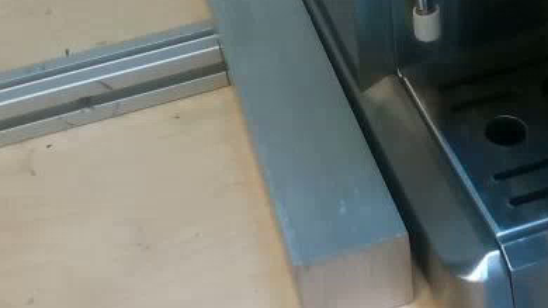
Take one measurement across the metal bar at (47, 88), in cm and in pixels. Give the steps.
Actual span ≈ 4.1 cm
Endpoints: (41, 64), (59, 129)
Apparent span = √((59 − 41)² + (129 − 64)²) = 67 px
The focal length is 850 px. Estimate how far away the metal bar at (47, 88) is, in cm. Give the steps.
Distance = focal length × actual span ÷ apparent span = 850 × 4.1 ÷ 67 = 52.0 cm
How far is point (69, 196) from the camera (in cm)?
46.5
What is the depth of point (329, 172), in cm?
38.6
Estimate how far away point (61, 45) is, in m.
0.558
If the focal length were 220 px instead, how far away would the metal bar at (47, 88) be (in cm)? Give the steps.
Distance = focal length × actual span ÷ apparent span = 220 × 4.1 ÷ 67 = 13.5 cm
